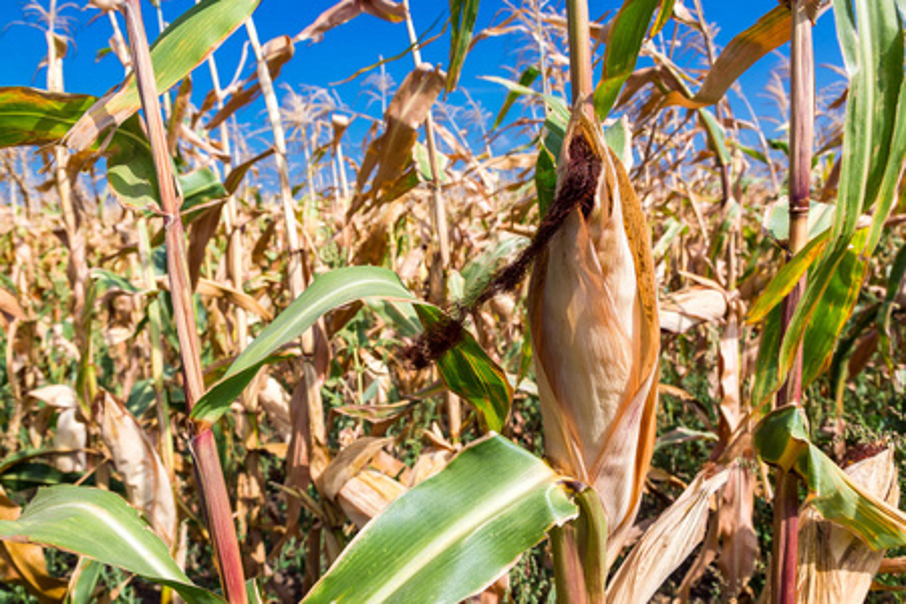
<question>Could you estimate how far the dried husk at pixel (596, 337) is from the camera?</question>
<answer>0.481m</answer>
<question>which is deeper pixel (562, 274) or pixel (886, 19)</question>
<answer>pixel (562, 274)</answer>
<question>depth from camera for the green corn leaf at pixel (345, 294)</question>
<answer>0.492m</answer>
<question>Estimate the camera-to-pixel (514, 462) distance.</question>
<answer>0.486m</answer>
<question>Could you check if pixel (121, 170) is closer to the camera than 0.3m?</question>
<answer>no</answer>
